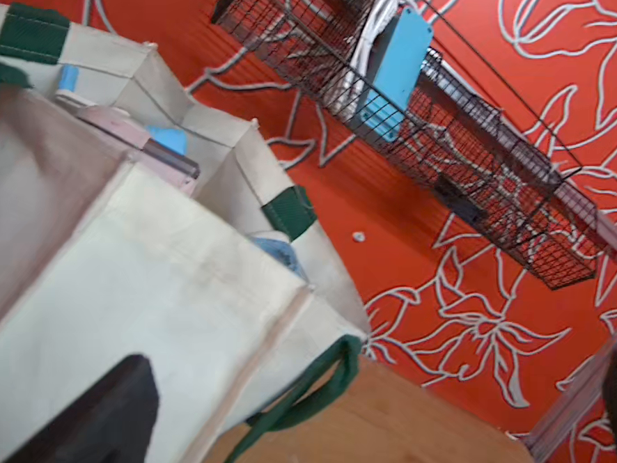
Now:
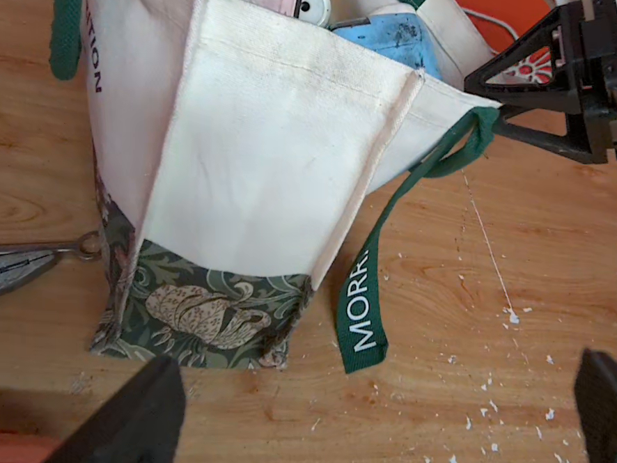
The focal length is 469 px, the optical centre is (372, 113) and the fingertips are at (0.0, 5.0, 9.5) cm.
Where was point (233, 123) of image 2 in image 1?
[98, 310]
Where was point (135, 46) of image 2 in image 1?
[5, 204]
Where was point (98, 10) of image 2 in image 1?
out of view
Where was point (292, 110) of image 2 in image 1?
[169, 306]
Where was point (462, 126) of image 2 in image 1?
[329, 357]
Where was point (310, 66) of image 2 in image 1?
[205, 260]
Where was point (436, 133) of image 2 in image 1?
[304, 361]
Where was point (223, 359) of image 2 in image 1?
out of view
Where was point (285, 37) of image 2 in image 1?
[190, 225]
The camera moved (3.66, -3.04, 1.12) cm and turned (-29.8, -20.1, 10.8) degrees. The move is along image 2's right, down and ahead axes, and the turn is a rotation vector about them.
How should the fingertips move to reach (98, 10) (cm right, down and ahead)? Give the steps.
Match in image 1: out of view, so can't triangulate
Depth: about 25.3 cm
Right of the camera: about -14.9 cm
Down from the camera: about -5.2 cm
From the fingertips = (right, down, depth) - fingertips = (-14.9, -5.2, 25.3) - (0.0, 5.0, 9.5) = (-14.9, -10.2, 15.8) cm
Would closing now pinch that exact spot? no
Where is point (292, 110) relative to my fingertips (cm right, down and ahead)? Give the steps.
Match in image 1: (169, 306)
Lens distortion: small
Corrected for the turn = (169, 306) rotated by (29.8, 20.1, -10.8) degrees = (367, 62)
Parallax in x = 367 - 292 = 75 px
Pixels from centre = 367 - 372 = -5 px
Depth = (focal length * move right - pixels from centre * move ahead) / parallax = (469 * 3.66 - (-5) * 1.12) / 75 = (1716.54 - (-5.6)) / 75 = 1722.14 / 75 = 23.0 cm
Right of the camera = (x - centre x) * depth / focal length = (292 - 372) * 23.0 / 469 = -3.9 cm
Down from the camera = (y - centre y) * depth / focal length = (110 - 113) * 23.0 / 469 = -0.1 cm
From the fingertips = (right, down, depth) - fingertips = (-3.9, -0.1, 23.0) - (0.0, 5.0, 9.5) = (-3.9, -5.1, 13.5) cm
Would closing now pinch that exact spot? no
